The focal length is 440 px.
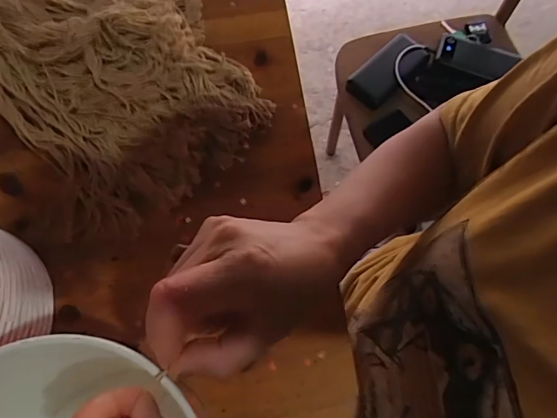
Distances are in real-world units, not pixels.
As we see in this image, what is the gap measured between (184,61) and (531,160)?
0.924 ft

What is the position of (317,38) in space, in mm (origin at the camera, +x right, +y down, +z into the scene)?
(119, -517, 1335)

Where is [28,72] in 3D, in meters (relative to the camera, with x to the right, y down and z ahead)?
(-0.207, -0.113, 0.363)

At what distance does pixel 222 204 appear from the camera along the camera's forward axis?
39.2cm

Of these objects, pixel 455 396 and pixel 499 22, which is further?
pixel 499 22

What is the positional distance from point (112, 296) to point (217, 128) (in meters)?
0.17

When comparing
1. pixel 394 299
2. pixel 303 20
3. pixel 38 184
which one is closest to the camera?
pixel 394 299

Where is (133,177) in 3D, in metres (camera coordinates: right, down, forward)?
(-0.128, -0.027, 0.387)

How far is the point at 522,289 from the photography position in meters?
0.23

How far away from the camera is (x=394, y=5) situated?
135.6cm

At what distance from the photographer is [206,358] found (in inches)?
8.44

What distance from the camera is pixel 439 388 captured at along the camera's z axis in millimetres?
277

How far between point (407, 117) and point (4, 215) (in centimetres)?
60.5

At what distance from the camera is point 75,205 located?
0.39 meters

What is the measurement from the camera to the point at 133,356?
222mm

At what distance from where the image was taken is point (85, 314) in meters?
0.35

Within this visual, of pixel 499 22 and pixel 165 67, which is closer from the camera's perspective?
pixel 165 67

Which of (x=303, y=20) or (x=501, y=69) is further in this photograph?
(x=303, y=20)

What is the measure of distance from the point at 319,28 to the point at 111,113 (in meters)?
1.10

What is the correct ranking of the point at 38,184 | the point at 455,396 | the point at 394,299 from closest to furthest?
the point at 455,396 → the point at 394,299 → the point at 38,184

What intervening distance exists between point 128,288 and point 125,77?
177mm

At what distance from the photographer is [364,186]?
12.85 inches
